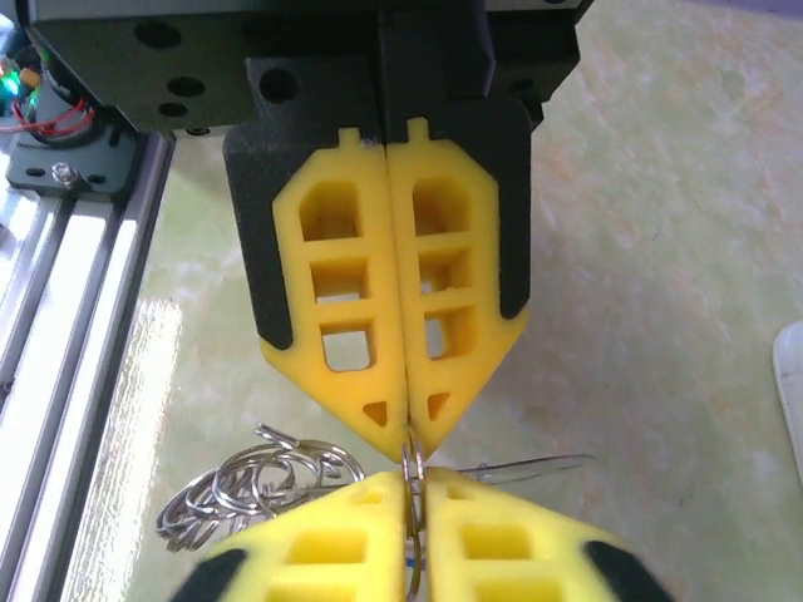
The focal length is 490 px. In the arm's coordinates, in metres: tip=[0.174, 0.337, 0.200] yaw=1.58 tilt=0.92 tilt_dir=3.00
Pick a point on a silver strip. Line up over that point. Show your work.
Silver strip: at (95, 369)
Where the gripper would land: (346, 531)
Error right in the picture ≈ -0.141 m
Error up in the picture ≈ 0.082 m
Picture right, in the arm's axes = (cos(yaw), sin(yaw)) = (cos(1.58), sin(1.58)) = (-0.009, 1.000)
Picture up, in the arm's axes = (-sin(yaw), cos(yaw)) = (-1.000, -0.009)
Move = error right * picture right + error up * picture up = -0.141 * (-0.009, 1.000) + 0.082 * (-1.000, -0.009) = (-0.081, -0.142) m
New position = tip + move = (0.174, 0.337) + (-0.081, -0.142) = (0.093, 0.195) m
Length of the move = sqrt((-0.081)^2 + (-0.142)^2) = 0.163 m
Lined up before moving (within 0.02 m)? 0.163 >= 0.02, so no
